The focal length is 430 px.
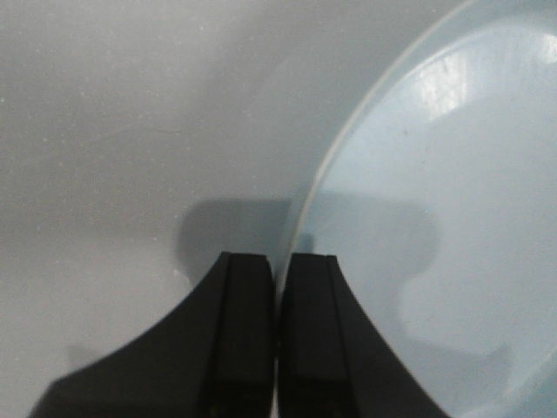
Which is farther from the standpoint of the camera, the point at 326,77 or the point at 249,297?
the point at 326,77

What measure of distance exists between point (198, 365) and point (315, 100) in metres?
0.10

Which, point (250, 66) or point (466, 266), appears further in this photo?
point (466, 266)

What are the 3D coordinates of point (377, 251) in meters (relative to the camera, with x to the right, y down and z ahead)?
(0.034, 0.021, 0.149)

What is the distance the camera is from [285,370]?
0.08 metres

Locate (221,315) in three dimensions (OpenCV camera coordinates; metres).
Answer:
(-0.012, 0.025, 0.086)

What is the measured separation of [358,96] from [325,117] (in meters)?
0.01

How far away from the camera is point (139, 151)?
133mm

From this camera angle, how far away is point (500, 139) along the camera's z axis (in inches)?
6.03

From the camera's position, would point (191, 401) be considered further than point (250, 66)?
No

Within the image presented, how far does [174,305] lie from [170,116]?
67 millimetres

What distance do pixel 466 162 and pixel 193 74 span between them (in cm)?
9.7

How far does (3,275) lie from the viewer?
0.442 feet

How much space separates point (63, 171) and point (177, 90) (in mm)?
42

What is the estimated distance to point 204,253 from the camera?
0.15 meters

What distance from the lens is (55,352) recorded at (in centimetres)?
14.7

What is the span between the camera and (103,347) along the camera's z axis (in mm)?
151

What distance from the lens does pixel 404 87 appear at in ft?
0.45

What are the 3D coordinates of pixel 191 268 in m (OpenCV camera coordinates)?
(-0.031, 0.028, 0.150)

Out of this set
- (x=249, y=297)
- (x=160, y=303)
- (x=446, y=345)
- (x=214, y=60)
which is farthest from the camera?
(x=446, y=345)

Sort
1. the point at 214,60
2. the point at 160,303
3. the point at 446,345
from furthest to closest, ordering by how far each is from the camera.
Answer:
the point at 446,345 → the point at 160,303 → the point at 214,60

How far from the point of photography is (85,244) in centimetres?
13.8

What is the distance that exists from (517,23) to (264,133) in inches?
3.56
